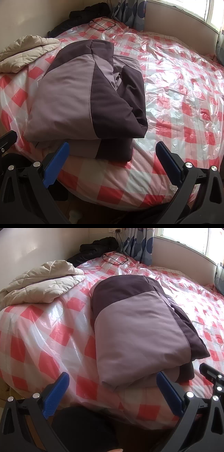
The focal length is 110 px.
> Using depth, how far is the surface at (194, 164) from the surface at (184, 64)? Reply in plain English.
The Euclidean distance from the surface at (194, 164) to the surface at (184, 64) measures 643mm.
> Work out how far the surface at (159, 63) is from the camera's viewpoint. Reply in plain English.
The range from the camera to the surface at (159, 63) is 529mm.
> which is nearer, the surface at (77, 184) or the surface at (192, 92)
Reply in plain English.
Of the surface at (192, 92) and the surface at (77, 184), the one nearer the lens is the surface at (77, 184).
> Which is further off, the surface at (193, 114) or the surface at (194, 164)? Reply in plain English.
Out of the surface at (193, 114) and the surface at (194, 164), the one further from the camera is the surface at (193, 114).
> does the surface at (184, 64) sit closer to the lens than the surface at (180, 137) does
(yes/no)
No
